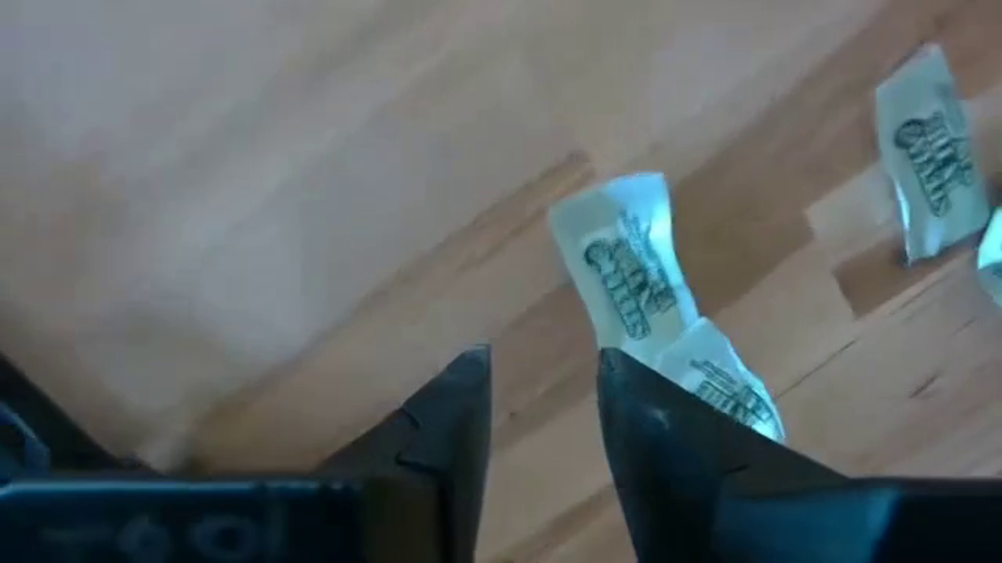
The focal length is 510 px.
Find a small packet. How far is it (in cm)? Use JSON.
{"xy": [924, 138], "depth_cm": 14.9}
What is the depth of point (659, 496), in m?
0.08
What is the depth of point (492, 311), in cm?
15.7
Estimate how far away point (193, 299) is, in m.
0.15
